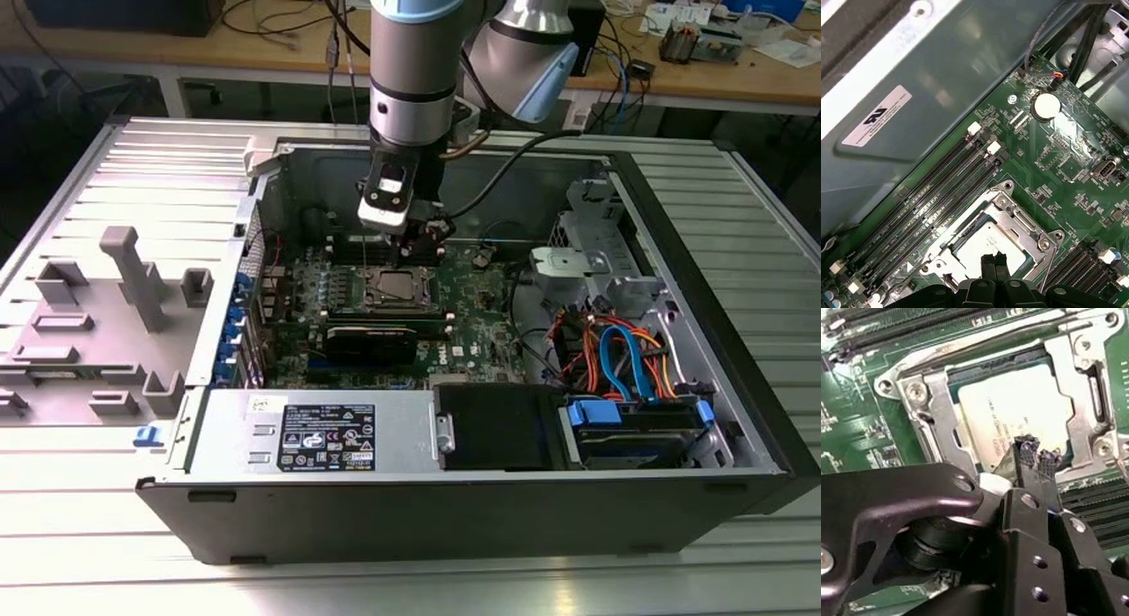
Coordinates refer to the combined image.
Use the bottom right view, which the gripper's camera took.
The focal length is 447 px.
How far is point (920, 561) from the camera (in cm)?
11.1
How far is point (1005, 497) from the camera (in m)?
0.125
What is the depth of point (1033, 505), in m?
0.128
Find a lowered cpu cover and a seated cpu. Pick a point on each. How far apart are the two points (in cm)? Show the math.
Lowered cpu cover: at (1090, 395), depth: about 18.2 cm
Seated cpu: at (994, 417), depth: about 18.4 cm
Offset in the image plane: about 4.0 cm
Depth offset = 18.4 - 18.2 = 0.2 cm
Total distance = sqrt(offset in the image plane^2 + depth offset^2) = sqrt(4.0^2 + 0.2^2) = 4.0 cm
